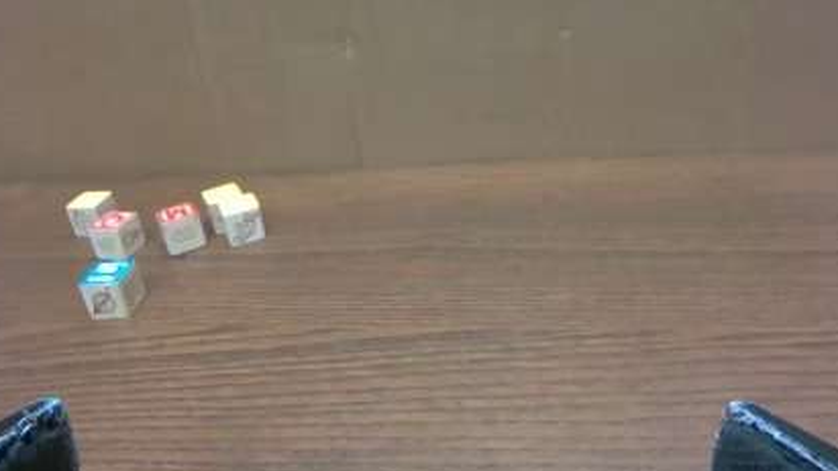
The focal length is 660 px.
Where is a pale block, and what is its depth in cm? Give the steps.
Location: (117, 235)
Edges: (88, 234), (143, 234)
Span in the image = 143 - 88 = 55 px
Real span: about 4.2 cm
Distance from the camera = focal length * real span / span in the image = 660 * 4.2 / 55 = 50.4 cm
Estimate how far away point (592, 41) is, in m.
0.565
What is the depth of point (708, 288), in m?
0.415
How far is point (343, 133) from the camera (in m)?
0.646
